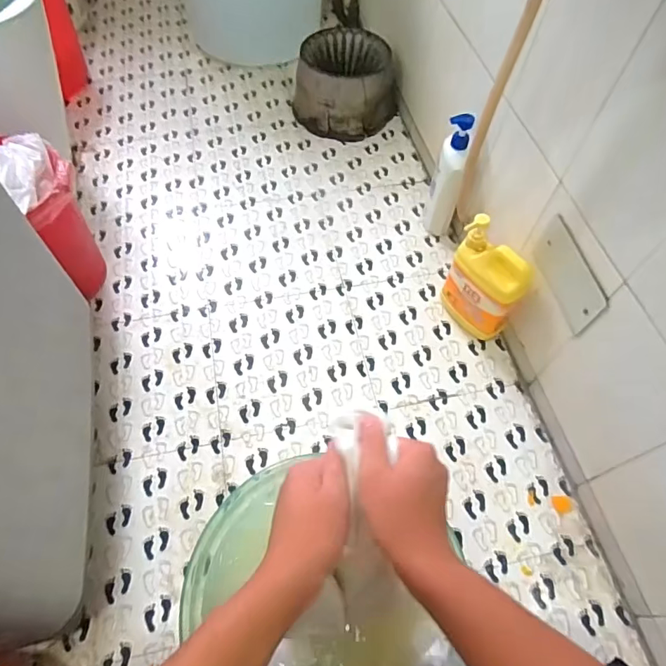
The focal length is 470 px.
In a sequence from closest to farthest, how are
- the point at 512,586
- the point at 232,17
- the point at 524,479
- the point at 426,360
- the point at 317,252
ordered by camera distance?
the point at 512,586, the point at 524,479, the point at 426,360, the point at 317,252, the point at 232,17

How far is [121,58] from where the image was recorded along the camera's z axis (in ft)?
4.767

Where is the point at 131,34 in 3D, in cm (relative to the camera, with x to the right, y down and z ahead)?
(-65.4, -96.5, 152.6)

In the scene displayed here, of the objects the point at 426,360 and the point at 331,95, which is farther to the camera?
the point at 331,95

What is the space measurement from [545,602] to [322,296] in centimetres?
68.8

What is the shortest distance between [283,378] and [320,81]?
0.767 meters

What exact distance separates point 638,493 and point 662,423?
0.138 m

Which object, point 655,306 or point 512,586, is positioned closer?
point 655,306

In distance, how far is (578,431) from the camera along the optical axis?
802 millimetres

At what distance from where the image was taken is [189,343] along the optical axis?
38.24 inches

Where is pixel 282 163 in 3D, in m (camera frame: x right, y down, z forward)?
(-0.135, -0.451, 1.252)

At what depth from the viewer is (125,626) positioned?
71.2 centimetres

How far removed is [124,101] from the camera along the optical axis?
4.440 feet

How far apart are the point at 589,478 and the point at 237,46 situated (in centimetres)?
150.1

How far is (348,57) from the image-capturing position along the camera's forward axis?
1.299m

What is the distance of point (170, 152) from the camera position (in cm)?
125.9

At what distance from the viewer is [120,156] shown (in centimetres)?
124.1

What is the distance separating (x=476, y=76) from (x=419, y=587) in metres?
0.952

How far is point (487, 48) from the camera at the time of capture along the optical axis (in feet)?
2.907

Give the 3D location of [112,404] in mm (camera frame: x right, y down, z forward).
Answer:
(-418, 135, 893)

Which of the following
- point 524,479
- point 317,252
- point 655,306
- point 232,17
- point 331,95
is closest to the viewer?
point 655,306

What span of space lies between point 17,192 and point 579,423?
99.8cm

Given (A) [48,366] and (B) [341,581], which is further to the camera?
(A) [48,366]
